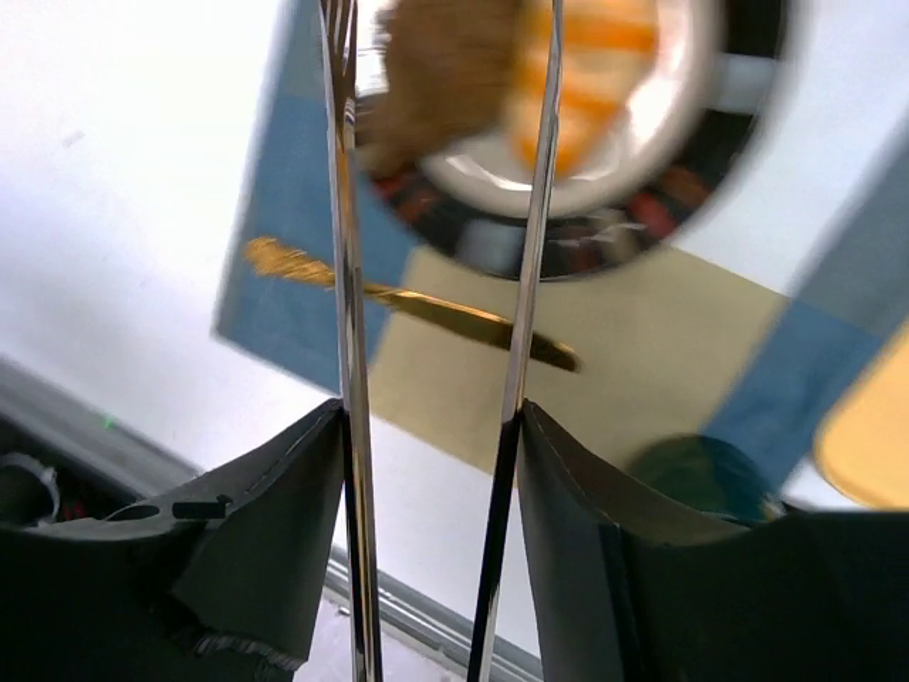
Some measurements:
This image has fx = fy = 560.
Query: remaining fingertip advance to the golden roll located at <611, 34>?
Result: 18.5 centimetres
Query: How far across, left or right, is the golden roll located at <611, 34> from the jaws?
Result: 7.5 centimetres right
